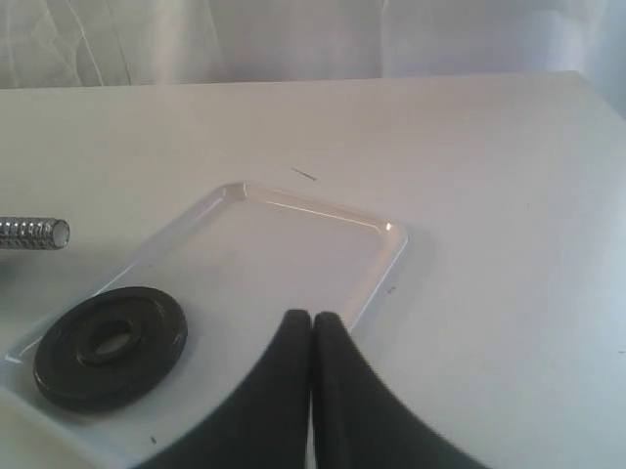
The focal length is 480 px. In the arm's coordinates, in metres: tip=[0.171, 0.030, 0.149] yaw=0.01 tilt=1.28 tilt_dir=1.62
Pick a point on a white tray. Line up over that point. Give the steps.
White tray: at (323, 220)
Spot straight below the gripper: below the image
Error right in the image ≈ -0.006 m
Error up in the image ≈ 0.254 m
Image right, in the arm's axes = (cos(yaw), sin(yaw)) = (cos(0.01), sin(0.01)) = (1.000, 0.010)
Image up, in the arm's axes = (-sin(yaw), cos(yaw)) = (-0.010, 1.000)
Move = error right * image right + error up * image up = -0.006 * (1.000, 0.010) + 0.254 * (-0.010, 1.000) = (-0.009, 0.254) m
Goal = tip + move = (0.171, 0.030) + (-0.009, 0.254) = (0.162, 0.284) m
Distance to move = sqrt((-0.009)^2 + 0.254^2) = 0.254 m
Already lined up (within 0.02 m)? 0.254 >= 0.02, so no
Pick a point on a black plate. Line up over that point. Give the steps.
Black plate: at (110, 347)
Spot straight below the gripper: below the image
Error right in the image ≈ -0.153 m
Error up in the image ≈ 0.129 m
Image right, in the arm's axes = (cos(yaw), sin(yaw)) = (cos(0.01), sin(0.01)) = (1.000, 0.010)
Image up, in the arm's axes = (-sin(yaw), cos(yaw)) = (-0.010, 1.000)
Move = error right * image right + error up * image up = -0.153 * (1.000, 0.010) + 0.129 * (-0.010, 1.000) = (-0.154, 0.127) m
Goal = tip + move = (0.171, 0.030) + (-0.154, 0.127) = (0.017, 0.157) m
Distance to move = sqrt((-0.154)^2 + 0.127^2) = 0.200 m
Already lined up (within 0.02 m)? 0.200 >= 0.02, so no
